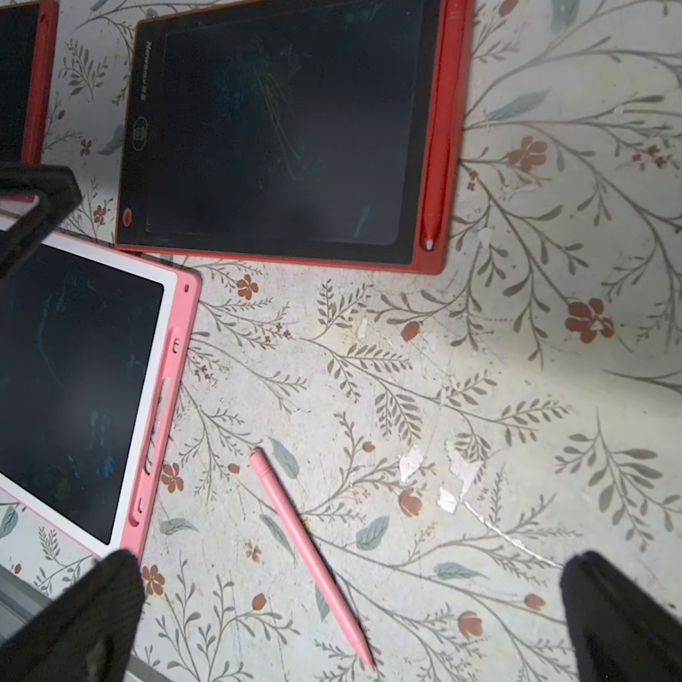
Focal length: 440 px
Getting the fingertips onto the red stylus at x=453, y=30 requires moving 4.4 centimeters to the right, 11.5 centimeters up and 18.8 centimeters forward.
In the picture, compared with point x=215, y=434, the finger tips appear lower.
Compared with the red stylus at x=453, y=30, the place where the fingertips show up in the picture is lower.
